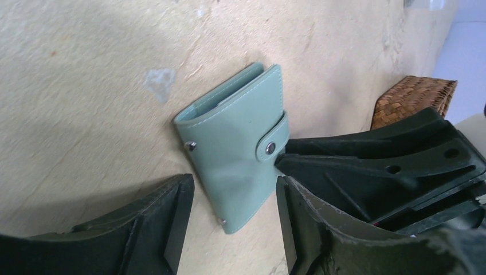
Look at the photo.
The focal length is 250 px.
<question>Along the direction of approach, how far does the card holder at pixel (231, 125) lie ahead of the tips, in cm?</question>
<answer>2.1</answer>
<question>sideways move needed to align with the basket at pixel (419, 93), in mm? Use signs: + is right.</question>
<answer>287</answer>
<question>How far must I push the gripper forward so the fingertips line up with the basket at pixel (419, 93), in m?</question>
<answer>0.238</answer>
